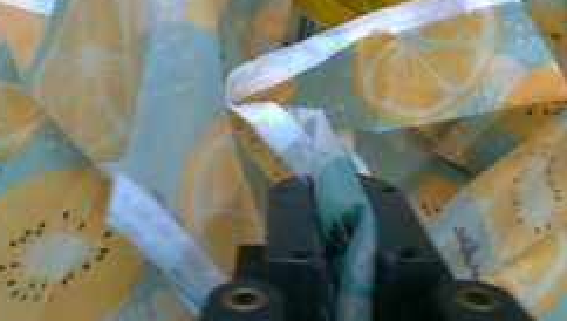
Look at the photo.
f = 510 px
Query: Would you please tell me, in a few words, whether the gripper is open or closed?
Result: Closed on some material.
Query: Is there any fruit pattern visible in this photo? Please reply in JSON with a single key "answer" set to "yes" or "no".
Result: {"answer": "yes"}
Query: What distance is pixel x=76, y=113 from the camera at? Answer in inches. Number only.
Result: 5.2
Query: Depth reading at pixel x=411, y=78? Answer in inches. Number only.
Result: 5.2
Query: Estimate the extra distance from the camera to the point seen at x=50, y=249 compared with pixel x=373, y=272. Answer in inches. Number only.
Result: 2.1
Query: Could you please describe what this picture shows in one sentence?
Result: A black two-fingered gripper is holding a fold of thin, light blue material printed with yellow and orange fruit slices and edged in white.
